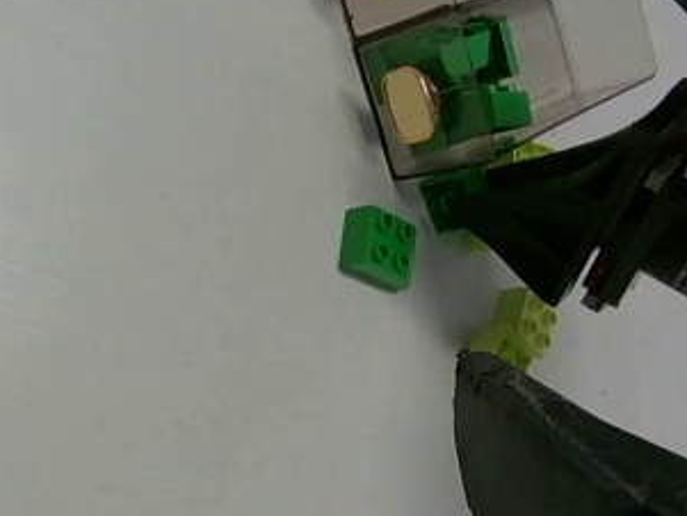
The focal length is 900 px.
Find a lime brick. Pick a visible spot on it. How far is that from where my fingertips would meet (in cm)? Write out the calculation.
Where the fingertips would meet: pixel (201, 370), depth ≈ 14.9 cm
Lime brick: pixel (512, 327), depth ≈ 52.9 cm
Ahead = object depth − fingertip depth = 52.9 − 14.9 = 38.0 cm
Right of the fingertips ≈ 17.0 cm
Down from the fingertips ≈ 1.8 cm
Total distance = √(ahead² + right² + down²) = √(38.0² + 17.0² + 1.8²) = 41.7 cm
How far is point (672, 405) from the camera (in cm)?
68.7
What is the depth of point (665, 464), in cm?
9.4
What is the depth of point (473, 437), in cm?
13.6
